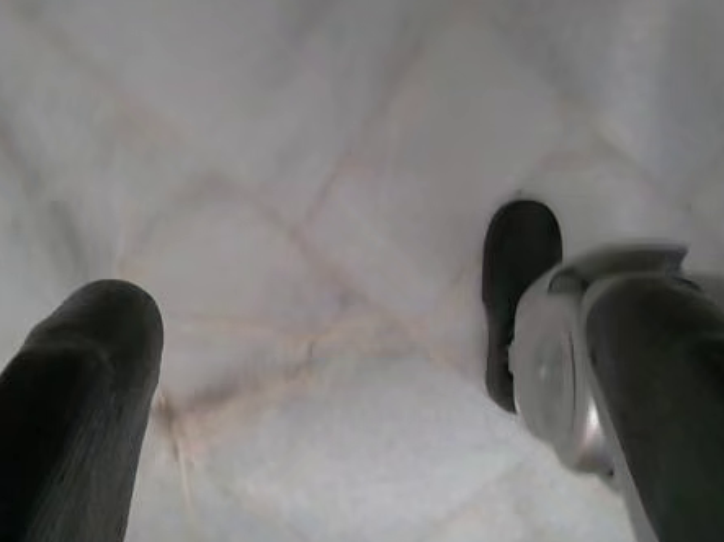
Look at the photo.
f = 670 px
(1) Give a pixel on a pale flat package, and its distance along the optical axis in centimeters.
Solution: I can't spot any pale flat package.
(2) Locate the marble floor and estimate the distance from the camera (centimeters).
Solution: (294, 84), 57 cm
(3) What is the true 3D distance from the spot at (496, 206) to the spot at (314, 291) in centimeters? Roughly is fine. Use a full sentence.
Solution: Measured in 3D, the distance from the spot at (496, 206) to the spot at (314, 291) is 18 cm.
